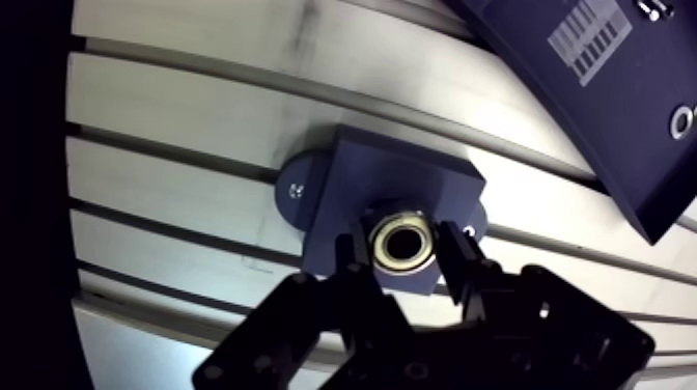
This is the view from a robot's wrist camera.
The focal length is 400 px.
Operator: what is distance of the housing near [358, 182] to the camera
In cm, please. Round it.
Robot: around 18cm
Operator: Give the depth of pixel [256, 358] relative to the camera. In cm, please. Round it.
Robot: around 9cm
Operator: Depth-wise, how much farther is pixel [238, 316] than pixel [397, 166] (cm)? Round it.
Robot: around 8cm
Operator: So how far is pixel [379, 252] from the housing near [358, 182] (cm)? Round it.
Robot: around 3cm
